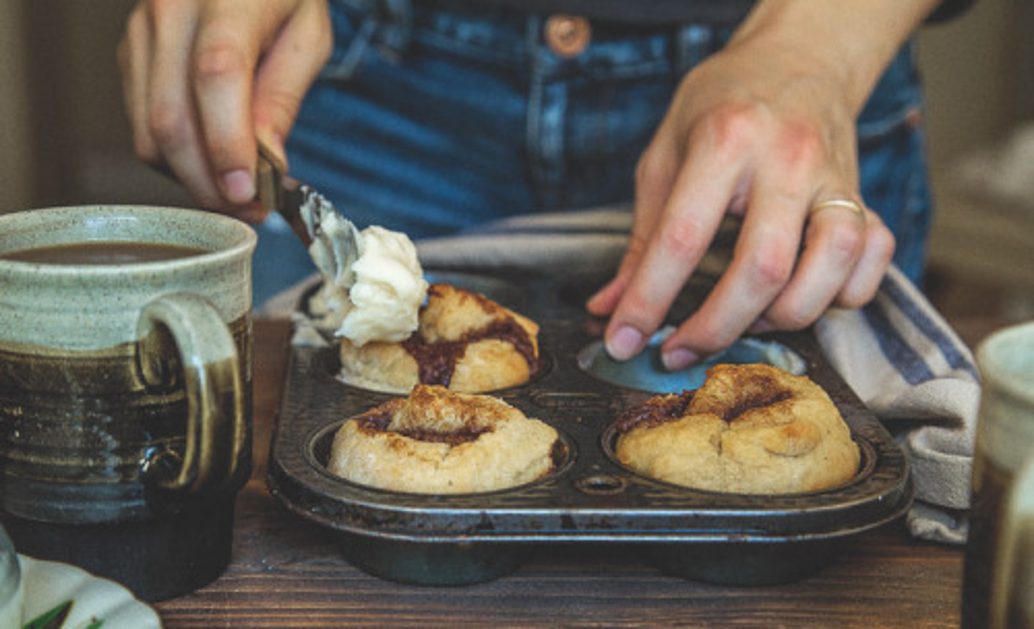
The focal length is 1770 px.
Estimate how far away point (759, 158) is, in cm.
70.0
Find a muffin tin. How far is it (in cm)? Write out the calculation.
Location: (584, 470)
Opposite edges: (274, 452), (906, 476)
Size in the image = sqrt((906 - 274)^2 + (476 - 452)^2) = 632 px
Real size ≈ 20.0 cm
Distance = focal length * real size / size in the image = 1770 * 20.0 / 632 = 56.0 cm
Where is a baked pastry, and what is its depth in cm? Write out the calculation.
Location: (741, 435)
Opposite edges: (619, 433), (850, 437)
Size in the image = sqrt((850 - 619)^2 + (437 - 433)^2) = 231 px
Real size ≈ 7.6 cm
Distance = focal length * real size / size in the image = 1770 * 7.6 / 231 = 58.2 cm
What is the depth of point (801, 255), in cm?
69.9
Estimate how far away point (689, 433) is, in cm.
58.6
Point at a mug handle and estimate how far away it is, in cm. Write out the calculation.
Location: (201, 390)
Opposite edges: (183, 292), (214, 485)
Size in the image = sqrt((214 - 183)^2 + (485 - 292)^2) = 195 px
Real size ≈ 5.6 cm
Distance = focal length * real size / size in the image = 1770 * 5.6 / 195 = 50.8 cm
